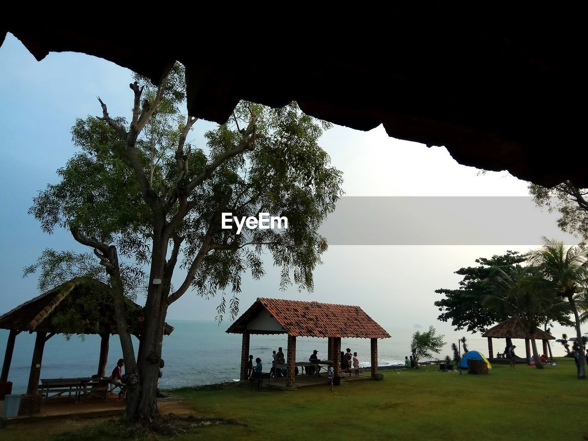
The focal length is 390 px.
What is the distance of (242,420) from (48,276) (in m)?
7.05

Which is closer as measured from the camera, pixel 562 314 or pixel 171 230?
pixel 171 230

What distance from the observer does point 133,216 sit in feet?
38.6

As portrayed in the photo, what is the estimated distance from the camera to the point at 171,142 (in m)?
14.6

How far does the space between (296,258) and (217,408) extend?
19.8 ft

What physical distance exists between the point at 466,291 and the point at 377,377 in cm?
1934

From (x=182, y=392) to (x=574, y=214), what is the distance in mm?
20344

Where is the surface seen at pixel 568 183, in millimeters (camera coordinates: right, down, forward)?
(10648, -1435, 15227)

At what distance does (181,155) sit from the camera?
1275 cm

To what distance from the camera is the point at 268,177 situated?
43.5ft

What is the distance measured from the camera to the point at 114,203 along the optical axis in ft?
38.7

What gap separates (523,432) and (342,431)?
4.87 meters

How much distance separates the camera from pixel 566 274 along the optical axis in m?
22.9

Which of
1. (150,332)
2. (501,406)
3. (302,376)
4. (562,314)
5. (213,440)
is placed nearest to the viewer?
(213,440)

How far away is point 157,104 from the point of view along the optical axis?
13.5 meters

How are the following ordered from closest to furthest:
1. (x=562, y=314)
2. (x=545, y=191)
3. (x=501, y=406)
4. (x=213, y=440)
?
(x=213, y=440) → (x=501, y=406) → (x=545, y=191) → (x=562, y=314)

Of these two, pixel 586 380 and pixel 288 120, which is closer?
pixel 288 120

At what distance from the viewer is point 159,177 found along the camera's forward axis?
1459cm

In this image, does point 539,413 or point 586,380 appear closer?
point 539,413

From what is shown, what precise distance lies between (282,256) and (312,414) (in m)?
5.36

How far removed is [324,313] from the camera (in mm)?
22359

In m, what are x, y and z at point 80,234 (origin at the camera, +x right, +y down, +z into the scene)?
(-6.49, 0.41, 11.95)

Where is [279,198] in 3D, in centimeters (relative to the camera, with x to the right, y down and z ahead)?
(-51, -74, 1331)
